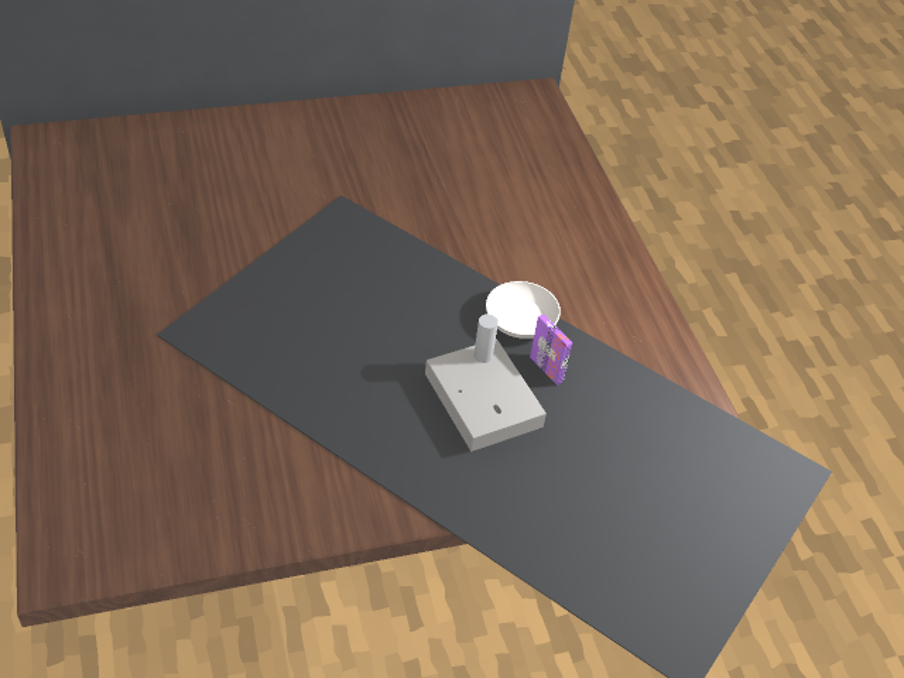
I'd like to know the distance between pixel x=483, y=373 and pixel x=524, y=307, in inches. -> 5.1
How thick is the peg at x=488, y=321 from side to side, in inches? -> 0.8
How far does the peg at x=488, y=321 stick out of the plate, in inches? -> 2.1
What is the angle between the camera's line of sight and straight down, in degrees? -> 43
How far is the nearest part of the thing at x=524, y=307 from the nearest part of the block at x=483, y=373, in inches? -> 0.7
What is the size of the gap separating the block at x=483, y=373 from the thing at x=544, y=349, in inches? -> 1.3
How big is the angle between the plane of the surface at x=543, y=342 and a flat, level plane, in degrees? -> 90
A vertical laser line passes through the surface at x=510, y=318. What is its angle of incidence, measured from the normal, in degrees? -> 0
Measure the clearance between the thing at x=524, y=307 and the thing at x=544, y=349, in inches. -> 0.4
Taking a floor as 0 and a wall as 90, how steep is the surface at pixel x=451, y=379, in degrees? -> 0
